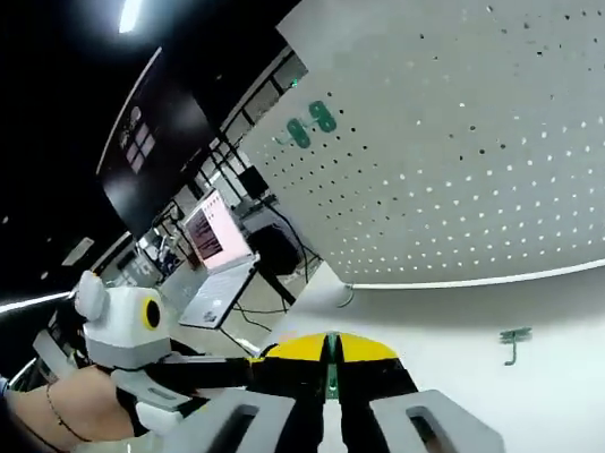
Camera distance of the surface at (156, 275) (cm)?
477.6 centimeters
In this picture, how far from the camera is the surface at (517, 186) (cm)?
17.7 centimeters
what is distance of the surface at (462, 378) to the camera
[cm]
19.6 centimeters
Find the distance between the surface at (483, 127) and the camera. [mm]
169 millimeters
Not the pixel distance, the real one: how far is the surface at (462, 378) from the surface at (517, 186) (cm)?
23.5 centimeters
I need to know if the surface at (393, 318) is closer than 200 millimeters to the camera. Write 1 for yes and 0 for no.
0
